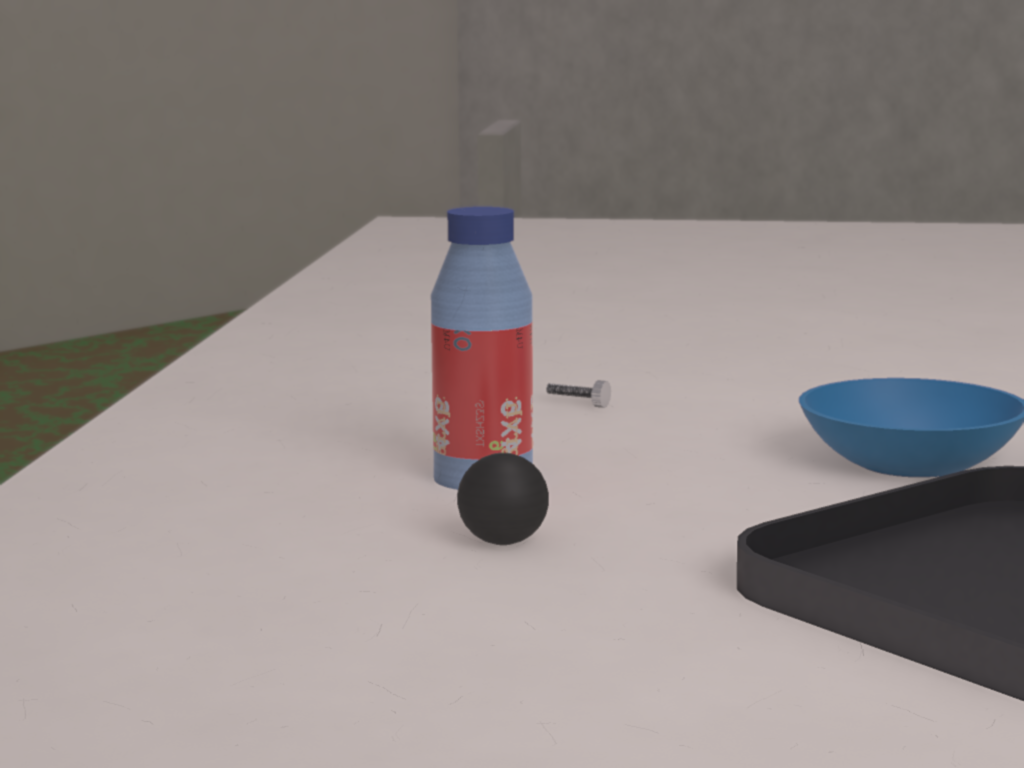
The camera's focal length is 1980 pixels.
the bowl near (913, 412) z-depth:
97.1 cm
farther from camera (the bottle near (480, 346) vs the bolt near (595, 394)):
the bolt
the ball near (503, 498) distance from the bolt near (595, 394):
25.5 cm
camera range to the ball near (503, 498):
79.6 cm
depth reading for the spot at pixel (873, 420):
96.9 cm
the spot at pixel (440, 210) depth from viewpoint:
507.2 cm
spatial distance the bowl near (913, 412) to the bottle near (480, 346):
23.2 cm
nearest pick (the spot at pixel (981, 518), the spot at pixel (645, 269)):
the spot at pixel (981, 518)
